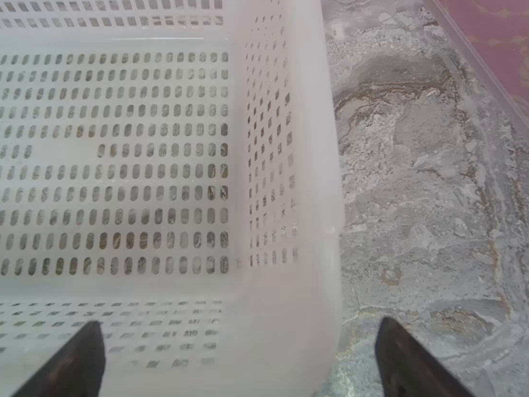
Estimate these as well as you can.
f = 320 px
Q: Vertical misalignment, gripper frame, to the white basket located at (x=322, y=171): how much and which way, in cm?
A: About 1.7 centimeters up.
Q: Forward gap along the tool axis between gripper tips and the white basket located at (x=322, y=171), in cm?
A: It's 6.1 centimeters.
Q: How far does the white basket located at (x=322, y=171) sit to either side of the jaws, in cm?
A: Estimate: 3.9 centimeters to the right.
